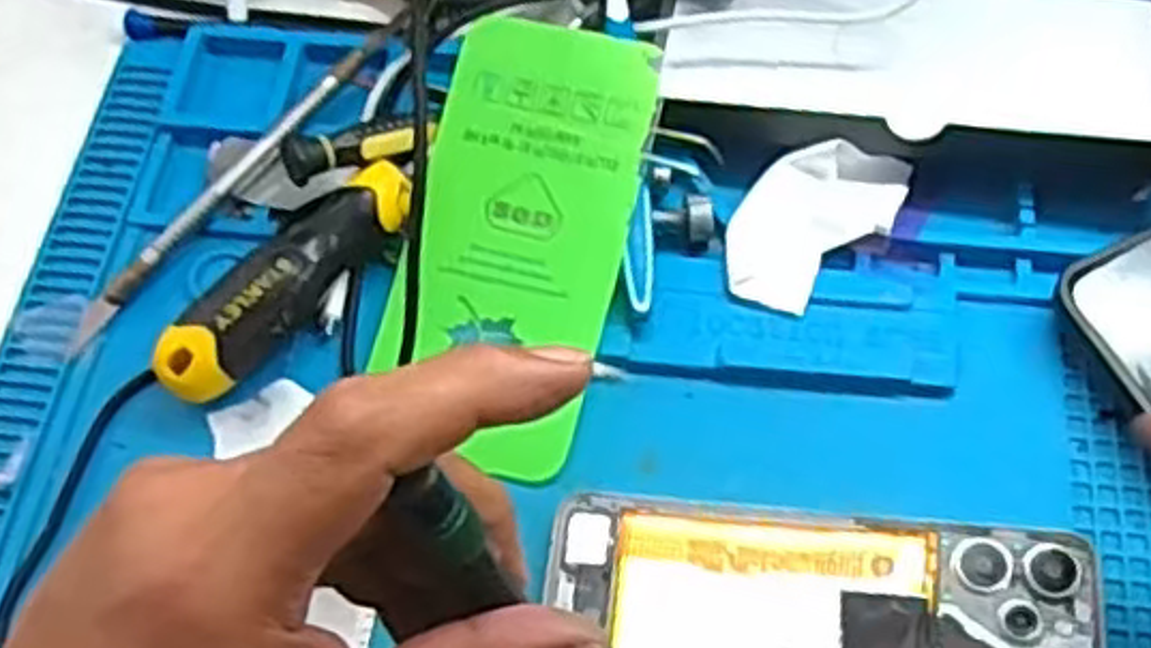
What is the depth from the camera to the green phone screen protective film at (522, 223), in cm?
41.7
